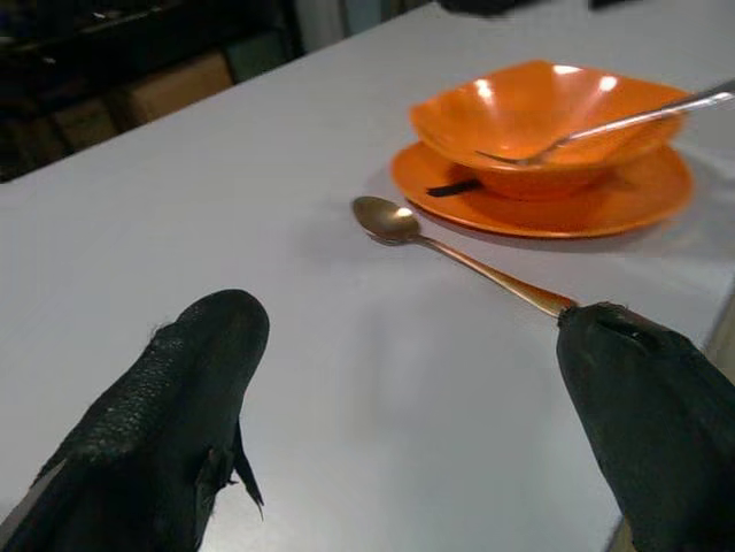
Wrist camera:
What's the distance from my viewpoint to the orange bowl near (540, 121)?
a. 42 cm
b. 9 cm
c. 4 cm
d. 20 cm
a. 42 cm
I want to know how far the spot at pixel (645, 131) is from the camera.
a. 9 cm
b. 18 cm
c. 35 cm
c. 35 cm
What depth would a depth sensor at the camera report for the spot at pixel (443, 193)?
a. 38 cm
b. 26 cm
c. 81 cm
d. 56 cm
a. 38 cm
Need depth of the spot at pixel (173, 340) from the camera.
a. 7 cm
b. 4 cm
a. 7 cm
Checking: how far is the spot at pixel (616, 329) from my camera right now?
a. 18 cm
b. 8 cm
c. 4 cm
b. 8 cm
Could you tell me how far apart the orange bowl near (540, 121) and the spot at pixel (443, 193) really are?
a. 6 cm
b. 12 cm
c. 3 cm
b. 12 cm
